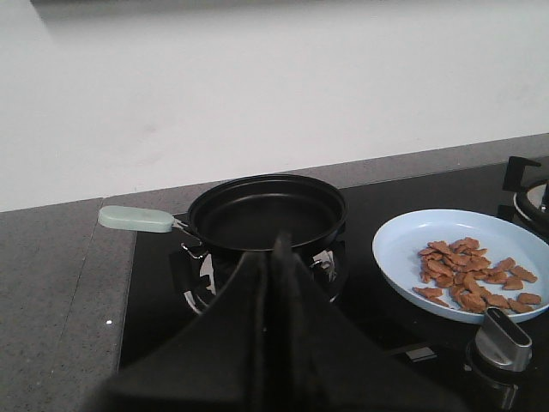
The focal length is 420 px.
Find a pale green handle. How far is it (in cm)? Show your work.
Pixel: (123, 218)
Endpoints: (98, 215), (173, 223)
Apparent span = sqrt((173 - 98)^2 + (223 - 215)^2) = 75 px
Real span ≈ 6.4 cm
Depth = focal length * real span / apparent span = 420 * 6.4 / 75 = 35.8 cm
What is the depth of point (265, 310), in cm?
9.7
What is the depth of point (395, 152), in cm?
77.3
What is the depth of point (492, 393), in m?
0.328
